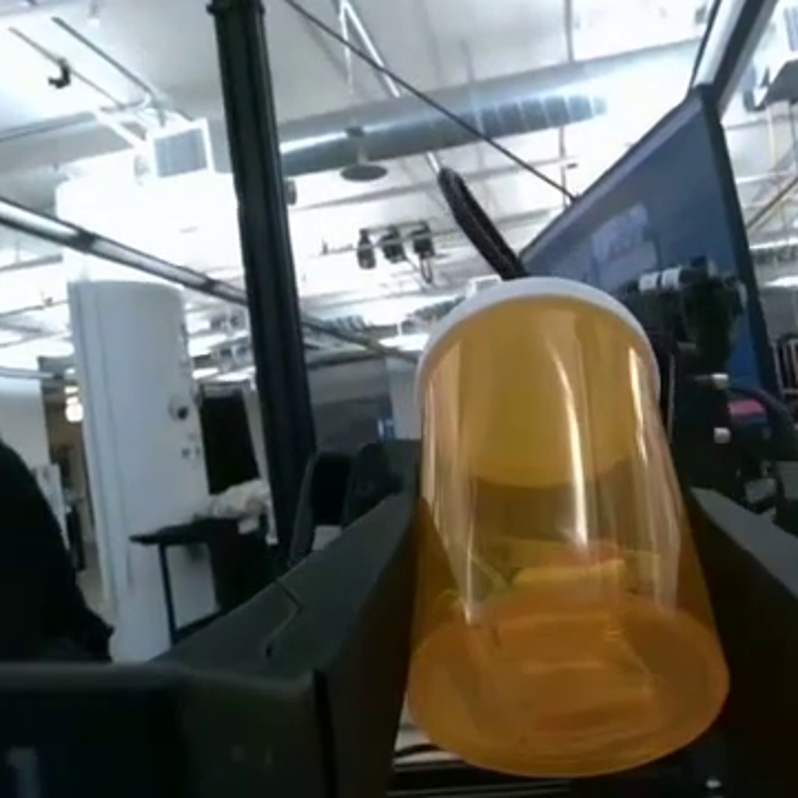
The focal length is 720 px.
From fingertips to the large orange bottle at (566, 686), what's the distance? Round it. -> 0.03 m
